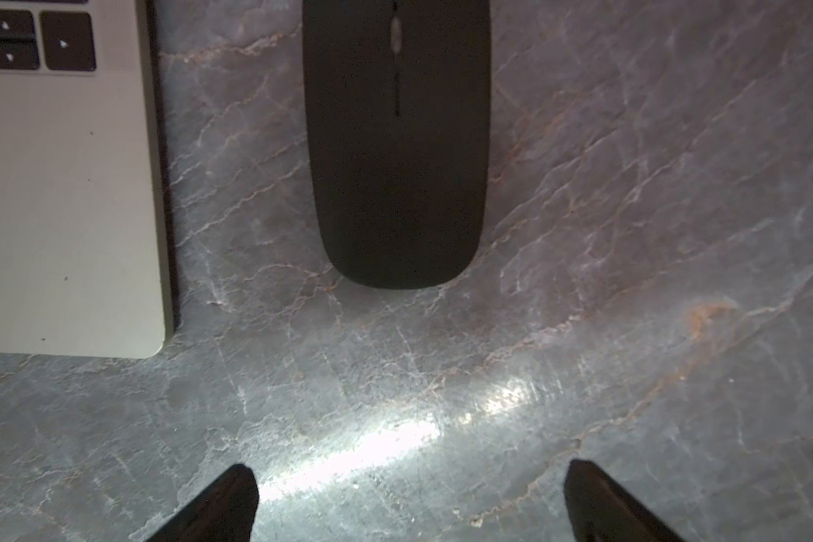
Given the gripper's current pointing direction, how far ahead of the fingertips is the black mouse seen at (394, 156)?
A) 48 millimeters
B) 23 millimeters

A

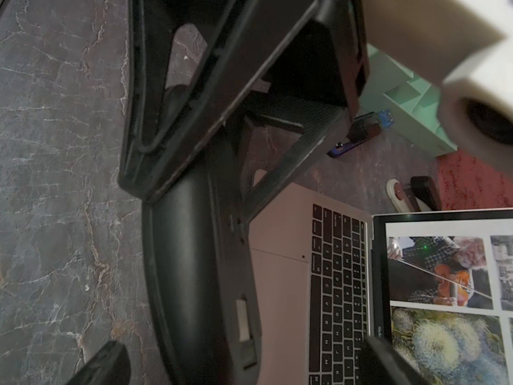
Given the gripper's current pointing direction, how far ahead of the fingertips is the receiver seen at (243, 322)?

5 millimeters.

